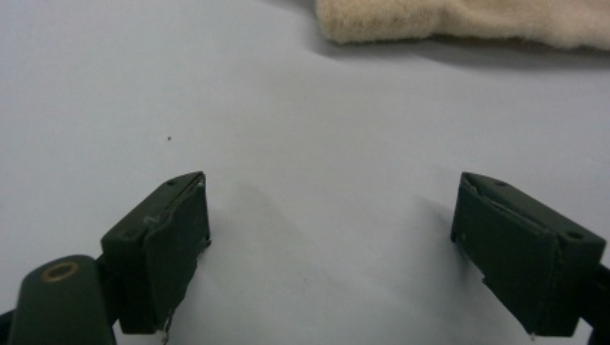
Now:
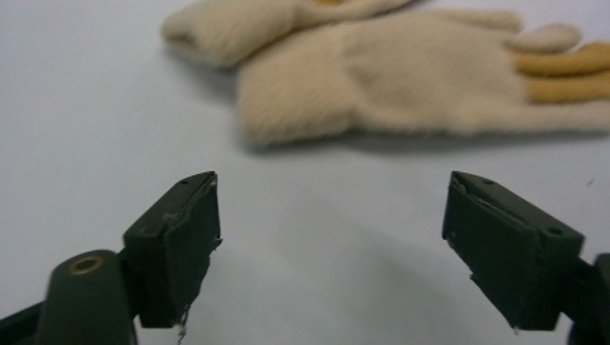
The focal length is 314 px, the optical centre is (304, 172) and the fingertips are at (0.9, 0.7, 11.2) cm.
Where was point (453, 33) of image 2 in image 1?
out of view
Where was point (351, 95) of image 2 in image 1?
out of view
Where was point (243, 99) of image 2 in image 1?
out of view
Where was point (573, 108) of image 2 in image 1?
out of view
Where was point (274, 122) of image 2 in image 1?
[359, 12]
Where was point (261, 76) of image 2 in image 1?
out of view
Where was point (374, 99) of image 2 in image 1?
out of view
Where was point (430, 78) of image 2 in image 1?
out of view
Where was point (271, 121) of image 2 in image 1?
[357, 10]
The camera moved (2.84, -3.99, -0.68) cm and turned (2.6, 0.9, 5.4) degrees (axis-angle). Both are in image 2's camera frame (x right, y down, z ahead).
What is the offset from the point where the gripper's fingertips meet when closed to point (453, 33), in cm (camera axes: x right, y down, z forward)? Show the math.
Match in image 1: out of view, so can't triangulate
Depth ≈ 15.4 cm
Right of the camera = (x - centre x) · depth / focal length = (453 - 304) · 15.4 / 314 = 7.3 cm
Down from the camera = (y - centre y) · depth / focal length = (33 - 172) · 15.4 / 314 = -6.8 cm
From the fingertips = (right, down, depth) - fingertips = (7.3, -6.8, 15.4) - (0.9, 0.7, 11.2) = (6.4, -7.5, 4.2) cm
If I closed now, would that point be between the fingertips? no
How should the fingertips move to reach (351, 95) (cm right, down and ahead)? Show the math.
Match in image 1: out of view, so can't triangulate
Depth ≈ 14.1 cm
Right of the camera = (x - centre x) · depth / focal length = (351 - 304) · 14.1 / 314 = 2.1 cm
Down from the camera = (y - centre y) · depth / focal length = (95 - 172) · 14.1 / 314 = -3.5 cm
From the fingertips = (right, down, depth) - fingertips = (2.1, -3.5, 14.1) - (0.9, 0.7, 11.2) = (1.2, -4.2, 2.9) cm
If I closed now, would that point be between the fingertips? no
